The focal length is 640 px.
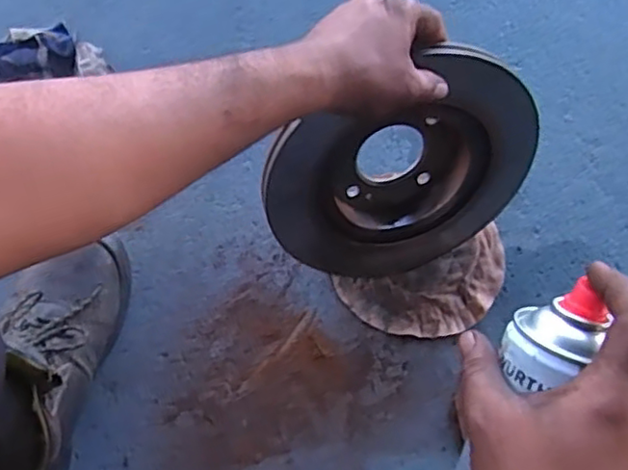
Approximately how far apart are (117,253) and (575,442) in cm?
48.4

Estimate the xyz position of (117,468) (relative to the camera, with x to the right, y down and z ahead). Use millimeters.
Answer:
(-193, 229, 627)

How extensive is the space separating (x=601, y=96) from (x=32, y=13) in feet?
2.218

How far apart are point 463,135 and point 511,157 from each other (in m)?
0.057

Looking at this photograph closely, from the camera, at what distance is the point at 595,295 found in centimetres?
32.9

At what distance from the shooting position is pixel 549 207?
70.6 cm

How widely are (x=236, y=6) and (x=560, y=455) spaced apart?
0.632m

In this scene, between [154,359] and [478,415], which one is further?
[154,359]

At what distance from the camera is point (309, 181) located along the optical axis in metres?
0.547

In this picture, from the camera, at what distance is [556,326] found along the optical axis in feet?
1.090

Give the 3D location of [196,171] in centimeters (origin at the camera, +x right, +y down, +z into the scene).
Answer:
(-7.0, -3.7, 37.8)

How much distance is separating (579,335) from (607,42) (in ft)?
1.871

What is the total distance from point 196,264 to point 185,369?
0.109m

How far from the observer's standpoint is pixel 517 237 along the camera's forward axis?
2.267 ft

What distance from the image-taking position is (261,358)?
65.2 centimetres

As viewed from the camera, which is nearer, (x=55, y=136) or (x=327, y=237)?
(x=55, y=136)

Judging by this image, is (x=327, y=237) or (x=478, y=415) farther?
(x=327, y=237)

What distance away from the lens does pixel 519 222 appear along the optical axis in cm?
69.6

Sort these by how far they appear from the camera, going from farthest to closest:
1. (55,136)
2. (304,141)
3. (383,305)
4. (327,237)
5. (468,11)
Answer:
1. (468,11)
2. (383,305)
3. (327,237)
4. (304,141)
5. (55,136)

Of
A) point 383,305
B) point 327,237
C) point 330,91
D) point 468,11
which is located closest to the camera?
point 330,91

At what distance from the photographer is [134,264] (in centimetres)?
67.1

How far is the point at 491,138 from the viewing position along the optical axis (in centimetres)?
57.2

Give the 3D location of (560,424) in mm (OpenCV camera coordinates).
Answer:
(112, 86, 290)
